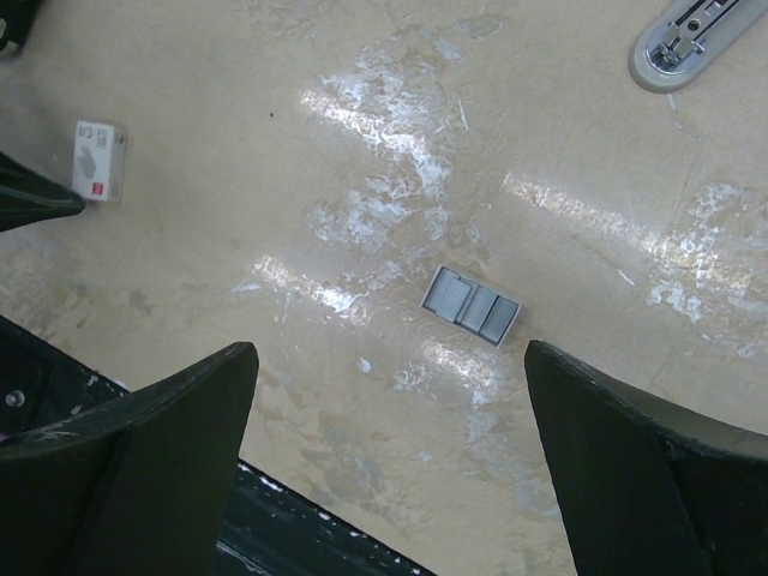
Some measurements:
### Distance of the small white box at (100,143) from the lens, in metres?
approx. 0.344 metres

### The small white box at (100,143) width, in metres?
approx. 0.037 metres

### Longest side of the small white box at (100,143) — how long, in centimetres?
approx. 5.5 centimetres

